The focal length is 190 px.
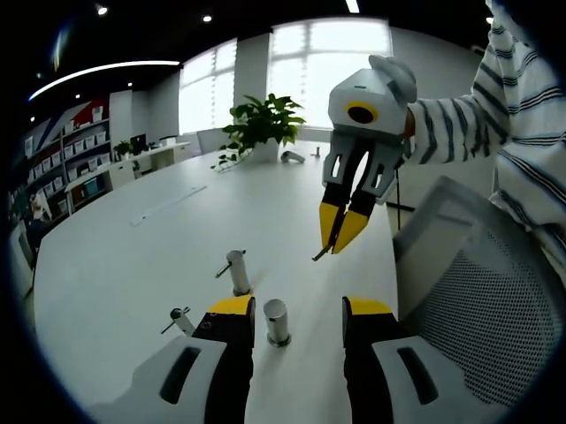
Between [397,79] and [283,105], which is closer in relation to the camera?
[397,79]

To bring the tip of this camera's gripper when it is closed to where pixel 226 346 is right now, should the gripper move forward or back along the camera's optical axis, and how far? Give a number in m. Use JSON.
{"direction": "back", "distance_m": 0.060}

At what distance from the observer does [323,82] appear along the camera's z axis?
2.04 metres

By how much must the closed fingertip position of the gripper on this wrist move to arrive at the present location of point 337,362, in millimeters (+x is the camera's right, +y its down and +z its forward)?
(39, 91, 30)

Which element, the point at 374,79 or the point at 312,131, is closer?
the point at 374,79

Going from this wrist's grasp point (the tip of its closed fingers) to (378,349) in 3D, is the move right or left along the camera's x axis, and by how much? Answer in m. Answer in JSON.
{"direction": "right", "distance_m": 0.029}

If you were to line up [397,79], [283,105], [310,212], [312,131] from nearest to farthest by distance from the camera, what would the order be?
[397,79] < [310,212] < [283,105] < [312,131]

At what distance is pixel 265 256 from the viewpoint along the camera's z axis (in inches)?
11.64

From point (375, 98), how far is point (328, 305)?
0.23 metres

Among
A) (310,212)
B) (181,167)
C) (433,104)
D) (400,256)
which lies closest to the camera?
(433,104)

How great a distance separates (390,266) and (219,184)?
1.887 feet

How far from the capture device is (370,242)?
0.34 m

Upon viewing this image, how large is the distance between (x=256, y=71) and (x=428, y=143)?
9.877 feet

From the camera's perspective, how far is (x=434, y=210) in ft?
0.88

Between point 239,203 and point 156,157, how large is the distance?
11.848 feet

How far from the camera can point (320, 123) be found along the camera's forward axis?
232.6 cm

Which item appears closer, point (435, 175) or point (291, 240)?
point (291, 240)

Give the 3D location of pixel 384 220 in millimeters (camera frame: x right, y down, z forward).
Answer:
(211, 9, 414)

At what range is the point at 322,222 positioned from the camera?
18.6 centimetres

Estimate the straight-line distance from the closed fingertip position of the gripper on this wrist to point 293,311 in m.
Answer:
0.11

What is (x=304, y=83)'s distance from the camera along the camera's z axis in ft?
7.00

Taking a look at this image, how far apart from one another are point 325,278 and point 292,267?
5.4 cm

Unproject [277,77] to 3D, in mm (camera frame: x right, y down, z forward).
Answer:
(-274, -2057, 2206)

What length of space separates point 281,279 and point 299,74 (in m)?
2.78

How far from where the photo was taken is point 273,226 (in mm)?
379

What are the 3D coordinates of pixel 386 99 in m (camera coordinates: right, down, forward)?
(0.071, -0.091, 0.113)

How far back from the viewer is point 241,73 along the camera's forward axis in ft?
7.46
